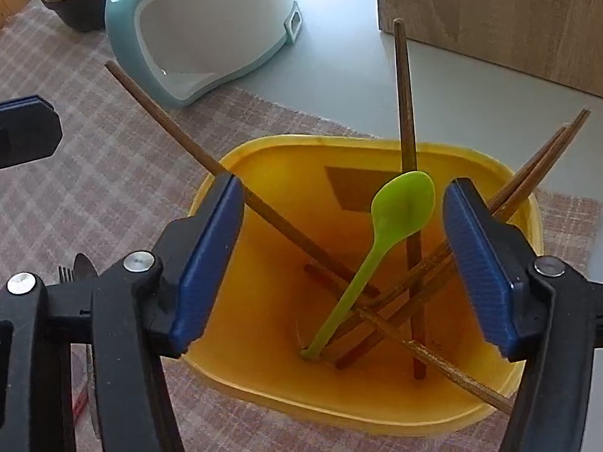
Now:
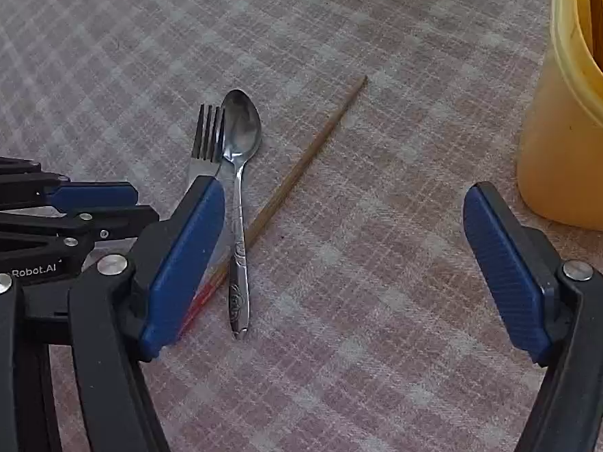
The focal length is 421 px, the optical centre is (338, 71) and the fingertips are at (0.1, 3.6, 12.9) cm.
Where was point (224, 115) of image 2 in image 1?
[74, 274]
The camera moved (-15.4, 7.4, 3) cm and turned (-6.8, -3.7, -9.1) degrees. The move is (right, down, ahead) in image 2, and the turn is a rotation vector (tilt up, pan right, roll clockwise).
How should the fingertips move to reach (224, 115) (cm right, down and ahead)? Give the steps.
Same point in image 1: (74, 274)
Lens distortion: too large to triangulate
Estimated depth ≈ 28.4 cm
Right of the camera ≈ -8.0 cm
Down from the camera ≈ 3.1 cm
Offset = (right, down, depth) - fingertips = (-8.0, 3.1, 28.4) - (0.1, 3.6, 12.9) = (-8.1, -0.5, 15.5) cm
Is that point where the fingertips would close? no
